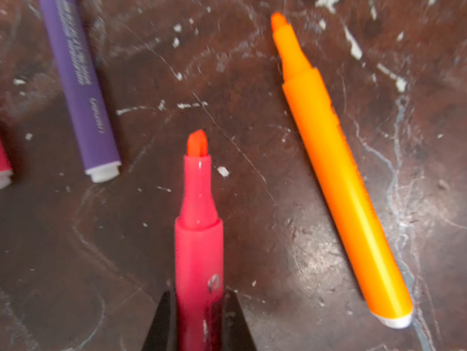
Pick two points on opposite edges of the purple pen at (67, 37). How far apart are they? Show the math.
Actual size ≈ 1.5 cm
Endpoints: (50, 42), (84, 33)
Apparent size = √((84 − 50)² + (42 − 33)²) = 35 px
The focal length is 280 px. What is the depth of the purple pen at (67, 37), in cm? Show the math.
Depth = focal length × actual size / apparent size = 280 × 1.5 / 35 = 12.0 cm
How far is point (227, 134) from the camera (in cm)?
12.6
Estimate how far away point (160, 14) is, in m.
0.129
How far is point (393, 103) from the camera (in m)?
0.117
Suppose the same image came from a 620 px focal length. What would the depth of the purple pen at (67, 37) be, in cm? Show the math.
Depth = focal length × actual size / apparent size = 620 × 1.5 / 35 = 26.6 cm
